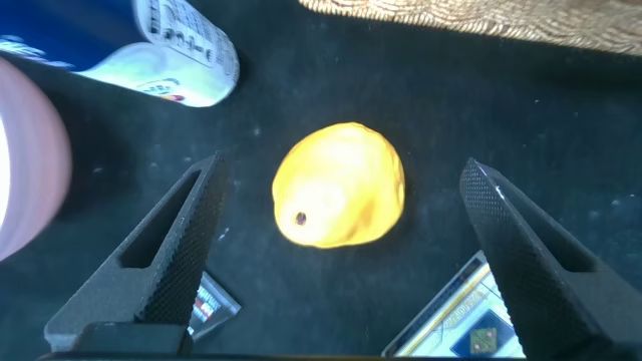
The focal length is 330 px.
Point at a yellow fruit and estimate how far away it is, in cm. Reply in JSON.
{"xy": [337, 186], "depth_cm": 13.6}
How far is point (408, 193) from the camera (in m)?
0.201
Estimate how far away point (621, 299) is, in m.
0.072
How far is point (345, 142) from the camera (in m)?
0.155
